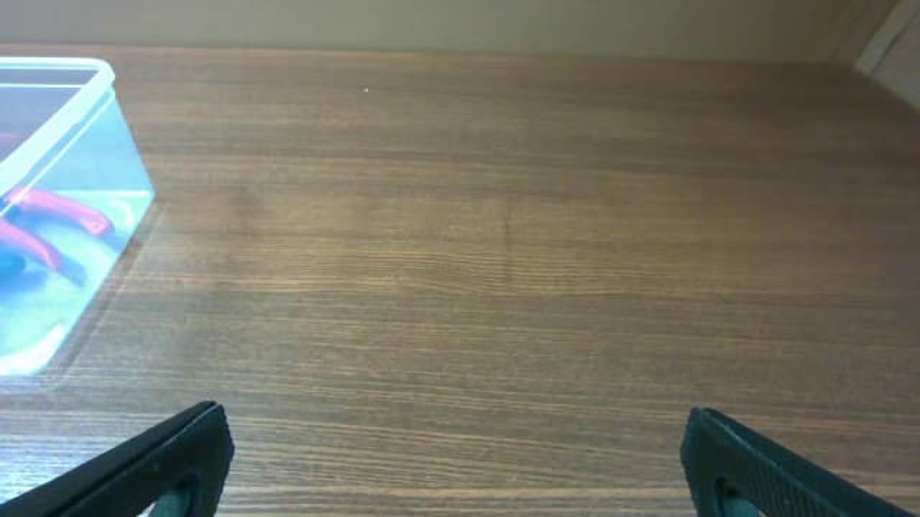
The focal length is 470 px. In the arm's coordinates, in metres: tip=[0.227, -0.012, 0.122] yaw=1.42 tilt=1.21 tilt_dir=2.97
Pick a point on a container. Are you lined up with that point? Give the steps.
Container: at (128, 151)
Going straight down, the gripper lands: below the picture
Gap right in the picture ≈ -0.219 m
Gap up in the picture ≈ 0.227 m
Picture right, in the arm's axes = (cos(yaw), sin(yaw)) = (cos(1.42), sin(1.42)) = (0.150, 0.989)
Picture up, in the arm's axes = (-sin(yaw), cos(yaw)) = (-0.989, 0.150)
Move = gap right × picture right + gap up × picture up = -0.219 × (0.150, 0.989) + 0.227 × (-0.989, 0.150) = (-0.257, -0.183) m
New position = tip + move = (0.227, -0.012) + (-0.257, -0.183) = (-0.030, -0.195) m
Length of the move = √((-0.257)² + (-0.183)²) = 0.315 m
Lined up (within 0.02 m)? 0.315 ≥ 0.02, so no
